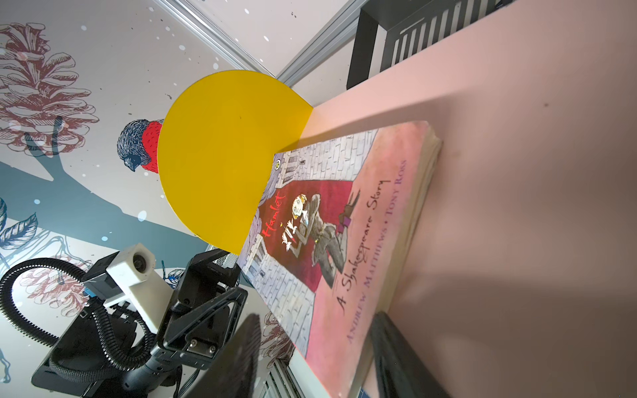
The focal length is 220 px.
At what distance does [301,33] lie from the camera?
47.2 cm

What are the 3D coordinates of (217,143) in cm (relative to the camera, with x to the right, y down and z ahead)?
(-10.7, -5.3, 24.1)

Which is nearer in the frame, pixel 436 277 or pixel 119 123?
pixel 436 277

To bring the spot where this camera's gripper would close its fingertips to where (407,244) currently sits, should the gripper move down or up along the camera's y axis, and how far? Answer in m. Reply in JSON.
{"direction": "up", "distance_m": 0.028}

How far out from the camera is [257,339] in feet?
0.292

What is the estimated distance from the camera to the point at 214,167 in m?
0.241

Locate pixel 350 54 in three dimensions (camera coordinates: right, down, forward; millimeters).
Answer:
(69, -274, 465)

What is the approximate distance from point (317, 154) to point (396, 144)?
83 mm

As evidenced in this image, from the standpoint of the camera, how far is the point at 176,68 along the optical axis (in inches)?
22.07

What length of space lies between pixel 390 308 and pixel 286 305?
0.072 meters

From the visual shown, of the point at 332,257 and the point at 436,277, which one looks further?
the point at 332,257

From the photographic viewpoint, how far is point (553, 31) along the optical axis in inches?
3.58

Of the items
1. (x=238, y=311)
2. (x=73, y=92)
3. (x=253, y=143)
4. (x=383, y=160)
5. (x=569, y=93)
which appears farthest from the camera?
(x=73, y=92)

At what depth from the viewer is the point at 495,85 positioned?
4.08 inches

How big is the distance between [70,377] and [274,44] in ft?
2.005

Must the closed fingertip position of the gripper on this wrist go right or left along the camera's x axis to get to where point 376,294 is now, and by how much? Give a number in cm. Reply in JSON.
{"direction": "right", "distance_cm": 2.9}

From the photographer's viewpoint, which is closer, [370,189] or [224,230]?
[370,189]

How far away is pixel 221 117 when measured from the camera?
24.2cm

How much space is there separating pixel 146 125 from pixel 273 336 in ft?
2.295

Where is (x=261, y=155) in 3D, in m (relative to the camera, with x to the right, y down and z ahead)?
(-0.065, -0.044, 0.266)

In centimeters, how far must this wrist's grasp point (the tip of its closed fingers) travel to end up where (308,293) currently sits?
4.6

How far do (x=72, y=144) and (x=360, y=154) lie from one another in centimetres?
65.9

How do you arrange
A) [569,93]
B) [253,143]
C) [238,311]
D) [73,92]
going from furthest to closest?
[73,92] > [253,143] > [238,311] > [569,93]

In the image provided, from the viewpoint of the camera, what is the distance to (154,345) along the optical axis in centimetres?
22.3

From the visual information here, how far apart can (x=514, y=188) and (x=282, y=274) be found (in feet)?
0.480

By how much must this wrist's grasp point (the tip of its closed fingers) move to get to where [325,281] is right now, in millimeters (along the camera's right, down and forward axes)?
(6, -3, 37)

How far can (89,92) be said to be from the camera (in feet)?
1.615
